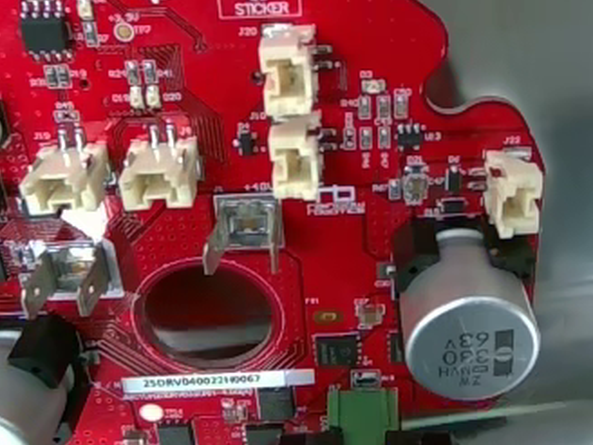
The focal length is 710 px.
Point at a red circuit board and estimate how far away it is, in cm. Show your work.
Position in the image: (376, 58)
Edge pixels: (6, 208), (481, 208)
Size in pixels = 481 - 6 = 475 px
Real size: about 6.7 cm
Distance from the camera = focal length * real size / size in pixels = 710 * 6.7 / 475 = 10.0 cm
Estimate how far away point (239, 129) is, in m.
0.096
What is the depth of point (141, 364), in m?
0.110
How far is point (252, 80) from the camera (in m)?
0.093
